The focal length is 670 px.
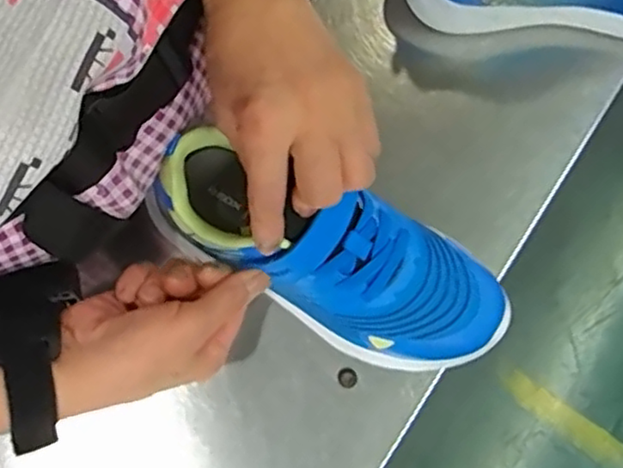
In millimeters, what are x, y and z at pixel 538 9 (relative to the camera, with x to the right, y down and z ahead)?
(147, -147, 445)

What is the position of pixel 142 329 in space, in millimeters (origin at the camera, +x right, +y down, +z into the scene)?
(-85, 47, 328)

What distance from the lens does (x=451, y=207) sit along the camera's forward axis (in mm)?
461

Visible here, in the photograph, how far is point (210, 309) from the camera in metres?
0.34

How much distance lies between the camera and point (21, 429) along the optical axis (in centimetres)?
31.4

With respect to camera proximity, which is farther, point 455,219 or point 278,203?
point 455,219

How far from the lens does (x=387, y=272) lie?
383mm

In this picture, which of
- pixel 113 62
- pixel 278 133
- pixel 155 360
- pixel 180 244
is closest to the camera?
pixel 113 62

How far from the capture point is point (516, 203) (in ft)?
1.49

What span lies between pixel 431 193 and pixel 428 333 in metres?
0.11

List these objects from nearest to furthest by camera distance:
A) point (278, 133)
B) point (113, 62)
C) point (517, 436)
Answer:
point (113, 62)
point (278, 133)
point (517, 436)

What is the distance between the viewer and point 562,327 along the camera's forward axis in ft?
1.56

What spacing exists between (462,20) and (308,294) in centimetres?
21.5

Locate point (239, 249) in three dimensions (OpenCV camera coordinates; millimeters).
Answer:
(-40, 8, 359)

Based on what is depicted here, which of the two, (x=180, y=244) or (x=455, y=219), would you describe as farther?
(x=455, y=219)

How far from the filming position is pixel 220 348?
1.173 ft

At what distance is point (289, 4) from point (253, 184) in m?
0.09

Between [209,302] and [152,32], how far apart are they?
14.1 centimetres

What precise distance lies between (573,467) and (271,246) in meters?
0.26

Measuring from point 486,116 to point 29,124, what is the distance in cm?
32.3

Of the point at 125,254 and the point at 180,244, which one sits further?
the point at 125,254

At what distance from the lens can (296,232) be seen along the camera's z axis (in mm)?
352

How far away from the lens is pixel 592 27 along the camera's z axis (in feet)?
1.55
